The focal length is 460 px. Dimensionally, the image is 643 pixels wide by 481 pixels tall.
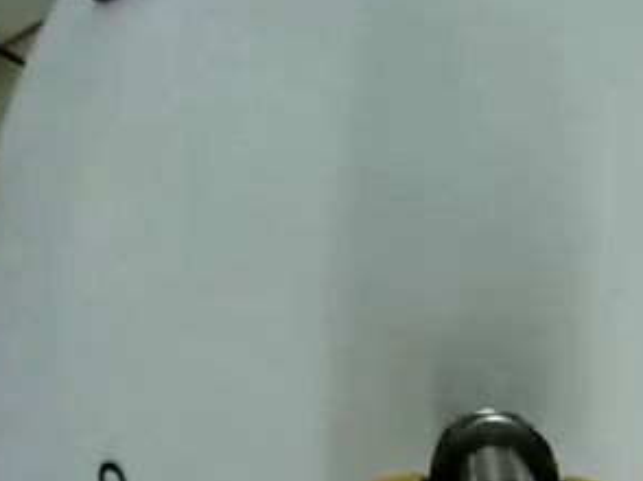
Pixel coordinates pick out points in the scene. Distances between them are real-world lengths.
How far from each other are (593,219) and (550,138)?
3.6 cm

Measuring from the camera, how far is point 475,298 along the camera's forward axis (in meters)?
0.150

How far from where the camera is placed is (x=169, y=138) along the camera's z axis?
0.693 ft

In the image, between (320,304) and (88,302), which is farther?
(88,302)

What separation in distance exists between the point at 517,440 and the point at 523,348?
0.119 ft

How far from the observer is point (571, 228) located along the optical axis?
14.6 centimetres

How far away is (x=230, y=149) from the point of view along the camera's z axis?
0.197 m

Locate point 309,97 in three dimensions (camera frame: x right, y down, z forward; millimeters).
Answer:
(-8, -60, 193)

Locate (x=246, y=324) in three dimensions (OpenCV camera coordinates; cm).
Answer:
(-3.0, 3.1, 17.4)

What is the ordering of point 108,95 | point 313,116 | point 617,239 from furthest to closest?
point 108,95
point 313,116
point 617,239

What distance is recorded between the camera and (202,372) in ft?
0.572

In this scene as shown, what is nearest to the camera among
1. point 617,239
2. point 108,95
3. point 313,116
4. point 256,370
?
point 617,239

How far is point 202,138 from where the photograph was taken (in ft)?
0.671

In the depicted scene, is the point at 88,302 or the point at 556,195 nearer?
the point at 556,195

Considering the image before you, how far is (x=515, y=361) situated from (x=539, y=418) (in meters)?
0.021

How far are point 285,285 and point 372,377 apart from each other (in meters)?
0.047

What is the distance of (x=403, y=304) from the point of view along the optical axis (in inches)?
6.19

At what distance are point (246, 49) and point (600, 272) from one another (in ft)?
0.612

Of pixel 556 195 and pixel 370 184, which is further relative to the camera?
pixel 370 184

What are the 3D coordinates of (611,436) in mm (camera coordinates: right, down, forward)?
(94, 66, 123)

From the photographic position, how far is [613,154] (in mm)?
148

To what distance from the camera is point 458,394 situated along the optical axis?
0.470ft

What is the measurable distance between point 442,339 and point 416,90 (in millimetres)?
99
